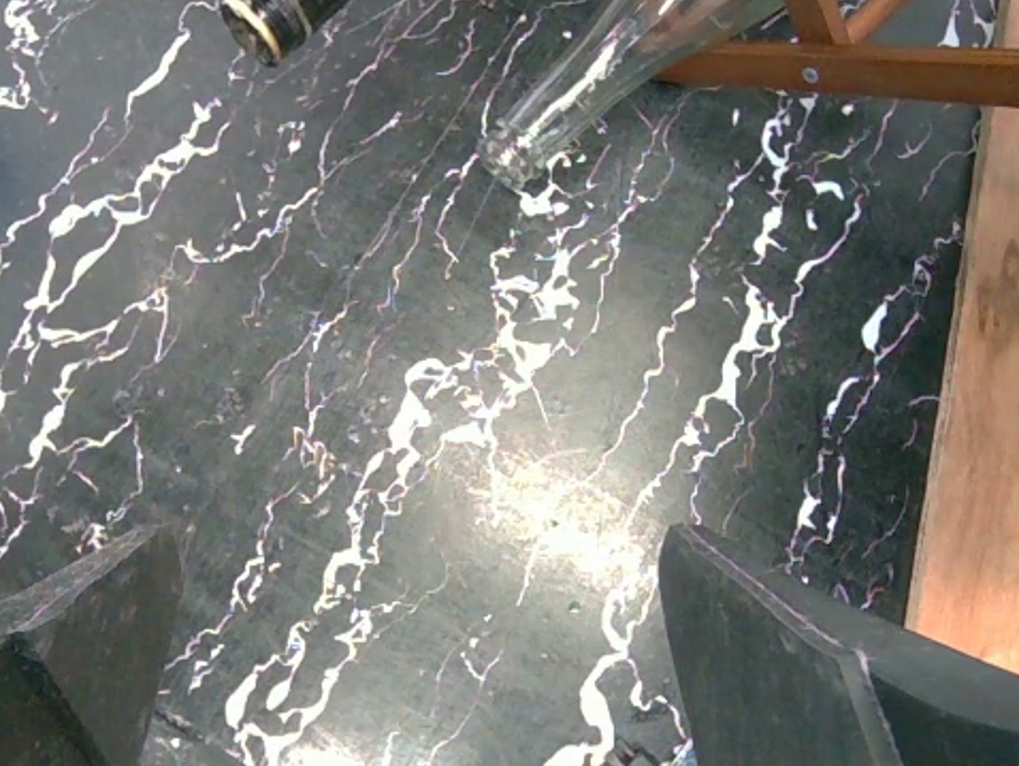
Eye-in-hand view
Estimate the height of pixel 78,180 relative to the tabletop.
approximately 0.0 cm
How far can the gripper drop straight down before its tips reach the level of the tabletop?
approximately 30.5 cm
